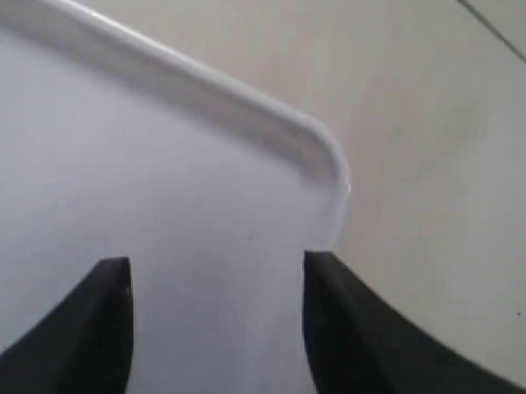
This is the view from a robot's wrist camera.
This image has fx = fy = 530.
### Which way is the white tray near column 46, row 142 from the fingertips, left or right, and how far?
left 6.2 centimetres

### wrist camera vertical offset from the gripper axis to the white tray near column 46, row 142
up 0.7 centimetres

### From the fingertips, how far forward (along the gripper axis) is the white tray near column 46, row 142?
8.3 centimetres

